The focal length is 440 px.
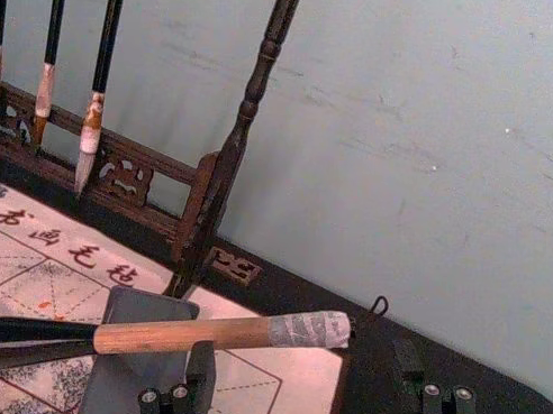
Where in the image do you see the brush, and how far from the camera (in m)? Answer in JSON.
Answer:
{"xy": [186, 333], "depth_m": 0.194}

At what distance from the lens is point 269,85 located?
1.306ft

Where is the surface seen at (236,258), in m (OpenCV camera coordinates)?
(-0.039, 0.050, 0.431)

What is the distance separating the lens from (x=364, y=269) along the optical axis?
1.417 feet

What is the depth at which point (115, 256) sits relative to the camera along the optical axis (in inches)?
14.51

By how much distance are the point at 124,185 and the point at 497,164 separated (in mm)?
303

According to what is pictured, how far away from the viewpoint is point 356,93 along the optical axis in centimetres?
37.9

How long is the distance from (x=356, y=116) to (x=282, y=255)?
6.25 inches

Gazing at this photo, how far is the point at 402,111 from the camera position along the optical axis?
1.220ft

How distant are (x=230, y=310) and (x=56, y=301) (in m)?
0.13

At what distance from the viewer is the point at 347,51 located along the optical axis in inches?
14.55

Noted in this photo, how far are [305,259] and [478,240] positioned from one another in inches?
6.41

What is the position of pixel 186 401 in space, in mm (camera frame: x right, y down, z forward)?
(-28, 60, 134)

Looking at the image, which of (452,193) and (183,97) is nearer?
(452,193)

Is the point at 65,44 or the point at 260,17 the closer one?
the point at 260,17

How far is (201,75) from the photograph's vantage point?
413 mm

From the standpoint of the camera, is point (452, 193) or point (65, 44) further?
point (65, 44)

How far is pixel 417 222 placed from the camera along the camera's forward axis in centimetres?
40.1
